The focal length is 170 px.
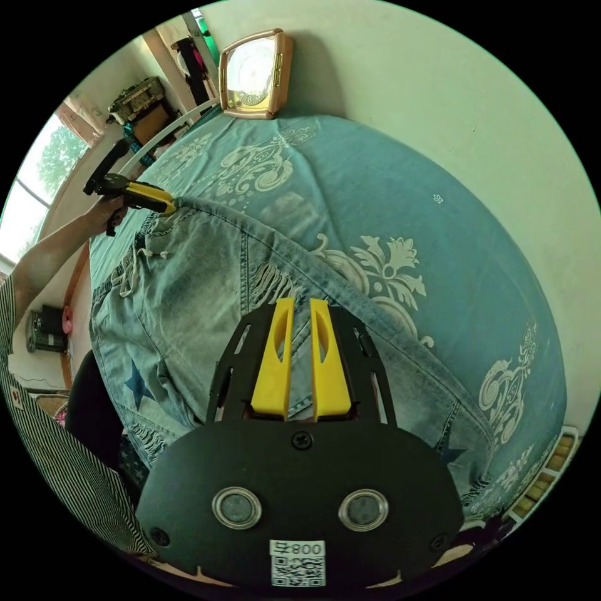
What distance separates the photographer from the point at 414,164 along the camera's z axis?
0.253 m

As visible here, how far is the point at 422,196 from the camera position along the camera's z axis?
239 millimetres

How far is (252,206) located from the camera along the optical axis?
0.282 m

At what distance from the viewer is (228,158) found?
33.0 centimetres

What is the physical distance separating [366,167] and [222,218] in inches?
11.39

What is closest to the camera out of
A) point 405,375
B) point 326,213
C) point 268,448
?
point 268,448

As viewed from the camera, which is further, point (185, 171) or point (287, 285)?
point (185, 171)

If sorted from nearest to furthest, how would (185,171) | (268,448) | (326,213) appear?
(268,448) < (326,213) < (185,171)

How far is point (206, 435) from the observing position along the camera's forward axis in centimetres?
4.3

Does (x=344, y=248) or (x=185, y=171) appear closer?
(x=344, y=248)

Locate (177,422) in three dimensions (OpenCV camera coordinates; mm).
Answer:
(-207, 194, 207)

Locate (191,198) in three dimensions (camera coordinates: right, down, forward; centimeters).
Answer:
(-23.2, -22.3, 28.5)

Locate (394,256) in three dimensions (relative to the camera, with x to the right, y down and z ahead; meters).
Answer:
(0.134, -0.070, 0.230)

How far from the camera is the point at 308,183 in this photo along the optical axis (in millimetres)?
273

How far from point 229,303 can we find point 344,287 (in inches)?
6.36

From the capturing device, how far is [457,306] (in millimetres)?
203

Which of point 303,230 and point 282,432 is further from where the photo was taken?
point 303,230

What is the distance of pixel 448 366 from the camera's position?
0.629 ft

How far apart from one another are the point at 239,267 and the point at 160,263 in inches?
7.31

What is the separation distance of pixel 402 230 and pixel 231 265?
0.275 meters

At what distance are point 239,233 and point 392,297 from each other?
249 millimetres

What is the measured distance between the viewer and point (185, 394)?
0.215 meters

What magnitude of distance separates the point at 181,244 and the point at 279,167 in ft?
0.810
